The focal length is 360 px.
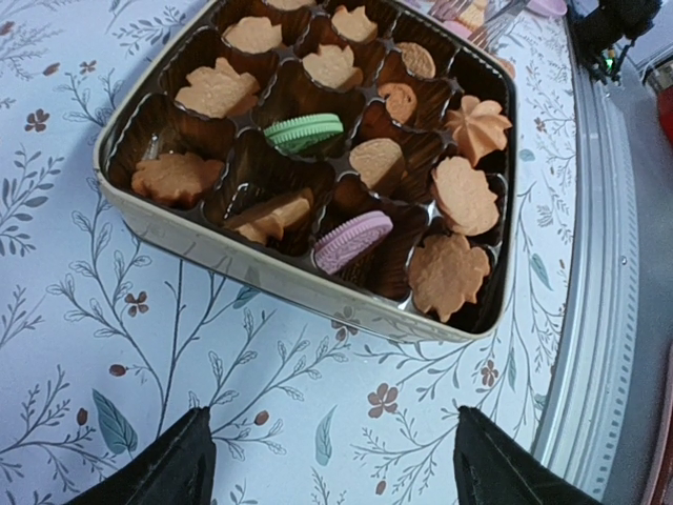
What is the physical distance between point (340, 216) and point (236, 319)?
2.71 inches

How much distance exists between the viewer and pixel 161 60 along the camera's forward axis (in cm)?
12.2

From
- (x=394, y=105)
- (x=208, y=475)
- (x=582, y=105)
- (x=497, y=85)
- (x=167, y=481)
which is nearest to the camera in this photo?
(x=167, y=481)

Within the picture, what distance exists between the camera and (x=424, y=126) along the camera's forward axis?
185 millimetres

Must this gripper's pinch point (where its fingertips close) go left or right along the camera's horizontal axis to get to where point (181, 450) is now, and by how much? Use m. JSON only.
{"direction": "left", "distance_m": 0.036}

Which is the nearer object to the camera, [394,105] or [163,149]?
[163,149]

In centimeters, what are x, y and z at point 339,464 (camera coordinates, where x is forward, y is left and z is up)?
(16.1, -0.3, -11.1)

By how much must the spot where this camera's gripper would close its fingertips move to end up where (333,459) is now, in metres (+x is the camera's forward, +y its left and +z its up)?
(0.067, 0.000, -0.056)

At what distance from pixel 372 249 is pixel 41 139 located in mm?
191

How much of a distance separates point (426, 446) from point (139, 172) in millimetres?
204

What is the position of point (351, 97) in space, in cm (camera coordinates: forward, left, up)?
(15.4, -0.8, 6.8)

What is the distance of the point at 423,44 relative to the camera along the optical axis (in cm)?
19.9

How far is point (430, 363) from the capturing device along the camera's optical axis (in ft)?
0.63

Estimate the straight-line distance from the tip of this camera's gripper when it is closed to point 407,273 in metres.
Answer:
0.07

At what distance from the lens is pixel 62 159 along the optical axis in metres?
0.15

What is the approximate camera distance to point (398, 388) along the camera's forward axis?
0.595 ft

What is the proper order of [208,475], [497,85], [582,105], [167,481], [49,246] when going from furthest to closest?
[582,105]
[497,85]
[49,246]
[208,475]
[167,481]

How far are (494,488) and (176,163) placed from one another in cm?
16.4

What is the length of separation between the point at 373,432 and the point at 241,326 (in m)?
0.09

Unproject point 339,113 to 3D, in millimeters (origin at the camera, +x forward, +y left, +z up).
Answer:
(161, -3, 63)

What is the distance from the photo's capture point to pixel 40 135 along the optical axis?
14.6cm

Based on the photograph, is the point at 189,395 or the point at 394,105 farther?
the point at 394,105

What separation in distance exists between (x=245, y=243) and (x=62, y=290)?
0.339 ft

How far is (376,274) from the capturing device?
163 mm

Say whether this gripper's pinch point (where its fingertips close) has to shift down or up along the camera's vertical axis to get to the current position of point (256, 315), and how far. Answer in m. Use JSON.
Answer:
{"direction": "up", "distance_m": 0.020}

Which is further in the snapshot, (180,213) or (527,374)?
(527,374)

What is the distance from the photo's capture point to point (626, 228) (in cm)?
31.1
